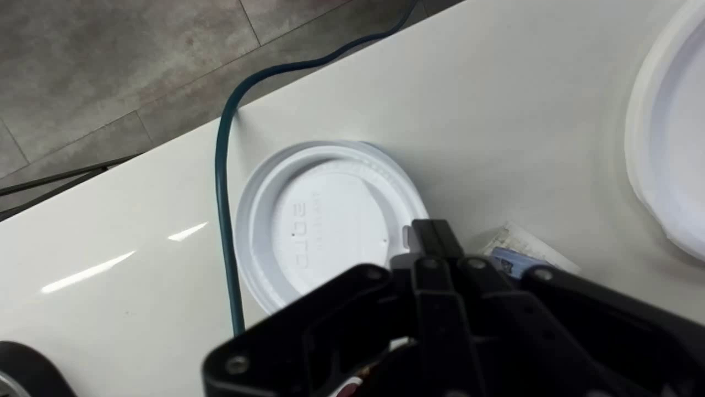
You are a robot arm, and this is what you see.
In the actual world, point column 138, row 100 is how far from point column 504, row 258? 135.7cm.
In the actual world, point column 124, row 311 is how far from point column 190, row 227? 12.5cm.
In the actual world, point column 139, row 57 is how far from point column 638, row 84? 136.8cm.
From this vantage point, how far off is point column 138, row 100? 130.8cm.
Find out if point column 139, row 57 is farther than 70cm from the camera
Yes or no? Yes.
